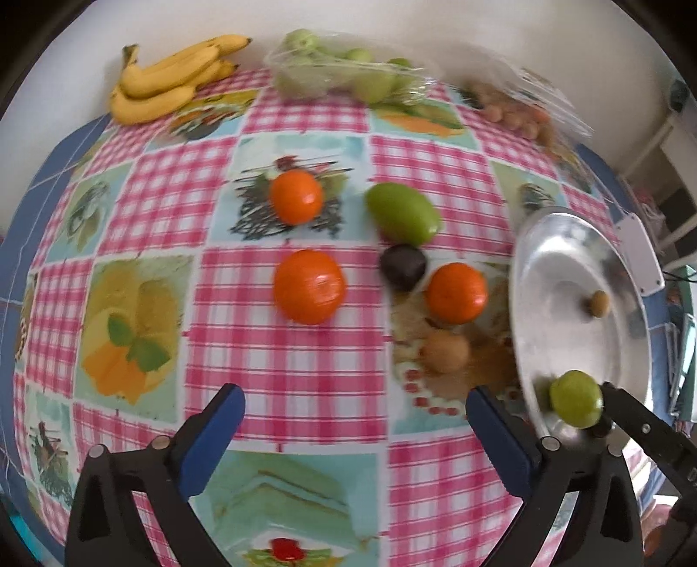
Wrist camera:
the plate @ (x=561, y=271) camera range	20cm
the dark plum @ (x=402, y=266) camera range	15cm
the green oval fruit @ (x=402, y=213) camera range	16cm
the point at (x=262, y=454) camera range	13cm
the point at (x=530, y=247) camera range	18cm
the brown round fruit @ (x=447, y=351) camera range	14cm
